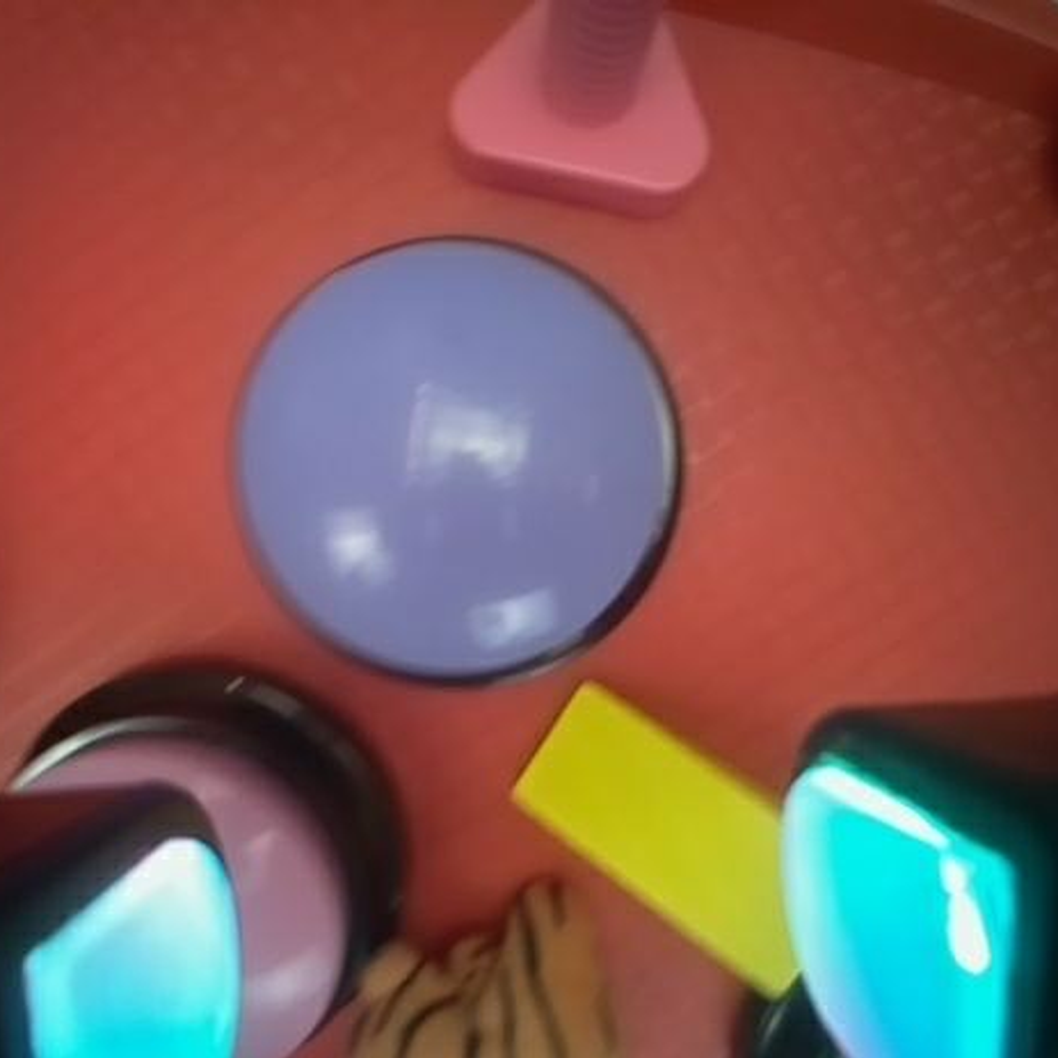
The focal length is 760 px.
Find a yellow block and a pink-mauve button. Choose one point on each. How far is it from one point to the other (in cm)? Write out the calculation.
Yellow block: at (666, 828), depth ≈ 15.3 cm
Pink-mauve button: at (268, 880), depth ≈ 13.7 cm
Gap in the image plane ≈ 7.7 cm
Depth gap = 15.3 − 13.7 = 1.6 cm
Straight-line distance = √(gap in the image plane² + depth gap²) = √(7.7² + 1.6²) = 7.9 cm
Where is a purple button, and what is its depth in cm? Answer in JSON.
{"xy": [460, 460], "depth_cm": 13.2}
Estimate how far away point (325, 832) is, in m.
0.141
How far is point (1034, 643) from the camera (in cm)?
17.0
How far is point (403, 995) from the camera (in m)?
0.149
